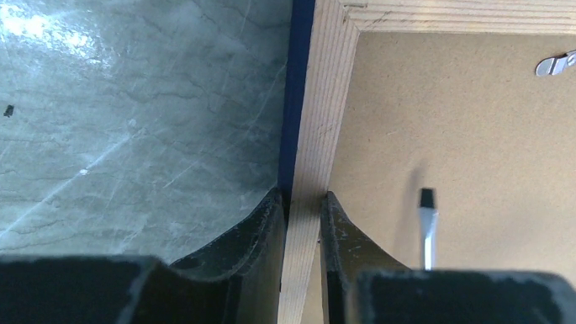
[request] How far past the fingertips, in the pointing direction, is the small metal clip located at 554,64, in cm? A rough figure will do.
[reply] 5 centimeters
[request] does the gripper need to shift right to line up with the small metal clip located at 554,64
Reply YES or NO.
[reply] YES
